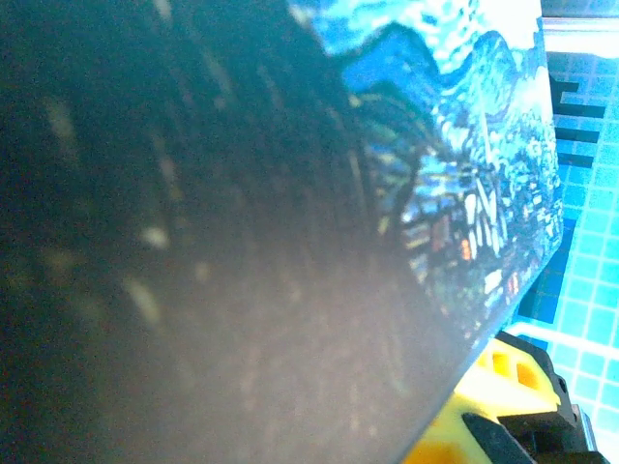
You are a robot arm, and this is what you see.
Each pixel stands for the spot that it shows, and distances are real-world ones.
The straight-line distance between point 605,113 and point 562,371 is 42.7 centimeters.
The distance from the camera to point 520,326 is 61.7 centimeters.
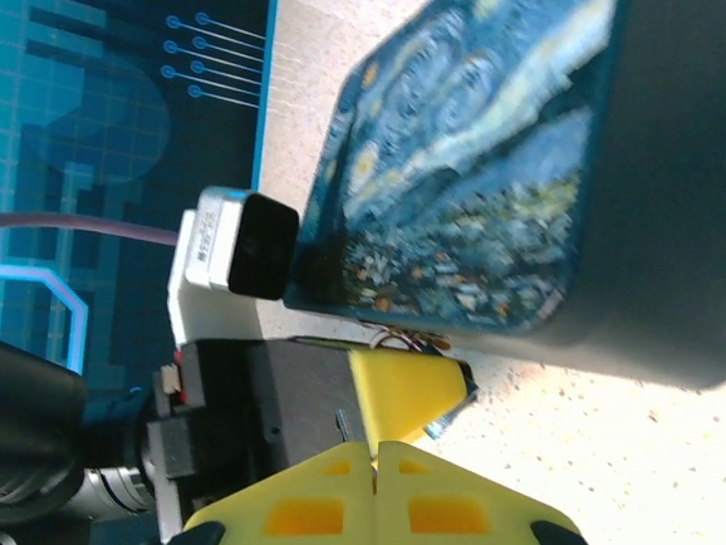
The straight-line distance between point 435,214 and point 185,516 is 12.4 centimeters.
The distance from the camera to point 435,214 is 14.6 centimeters.
